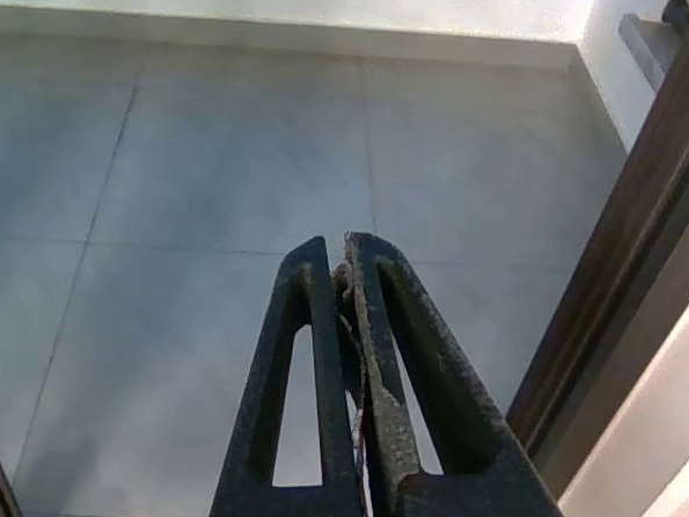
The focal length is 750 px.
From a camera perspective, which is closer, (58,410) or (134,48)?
(58,410)

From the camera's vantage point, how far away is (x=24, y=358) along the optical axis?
4.121ft

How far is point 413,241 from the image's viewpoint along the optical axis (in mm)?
1564

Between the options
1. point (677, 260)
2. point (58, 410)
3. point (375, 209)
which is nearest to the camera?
point (677, 260)

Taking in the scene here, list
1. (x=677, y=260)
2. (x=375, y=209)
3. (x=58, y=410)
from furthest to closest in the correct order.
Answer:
(x=375, y=209) > (x=58, y=410) > (x=677, y=260)

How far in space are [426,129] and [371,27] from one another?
415 mm

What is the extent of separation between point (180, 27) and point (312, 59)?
0.374 metres

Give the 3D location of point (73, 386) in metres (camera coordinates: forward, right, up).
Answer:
(1.227, -0.467, -0.219)

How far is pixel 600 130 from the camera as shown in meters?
1.907

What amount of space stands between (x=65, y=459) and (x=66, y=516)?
0.098m

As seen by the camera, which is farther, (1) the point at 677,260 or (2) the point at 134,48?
(2) the point at 134,48

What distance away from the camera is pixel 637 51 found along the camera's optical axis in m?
1.764

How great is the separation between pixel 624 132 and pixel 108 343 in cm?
132.5

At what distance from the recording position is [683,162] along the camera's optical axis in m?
0.524

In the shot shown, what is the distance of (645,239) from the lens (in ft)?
1.888

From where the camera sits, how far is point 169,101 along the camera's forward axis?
1.815m

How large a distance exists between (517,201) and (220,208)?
660mm

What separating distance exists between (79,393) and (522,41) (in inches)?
61.64

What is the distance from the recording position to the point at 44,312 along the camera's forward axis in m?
1.329

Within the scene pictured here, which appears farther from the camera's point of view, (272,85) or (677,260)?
(272,85)

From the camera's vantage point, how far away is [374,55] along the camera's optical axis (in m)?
2.055

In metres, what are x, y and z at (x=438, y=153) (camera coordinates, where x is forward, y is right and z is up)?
(1.787, 0.216, 0.249)

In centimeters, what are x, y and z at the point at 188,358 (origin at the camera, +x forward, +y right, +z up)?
(129.7, -28.2, -17.8)
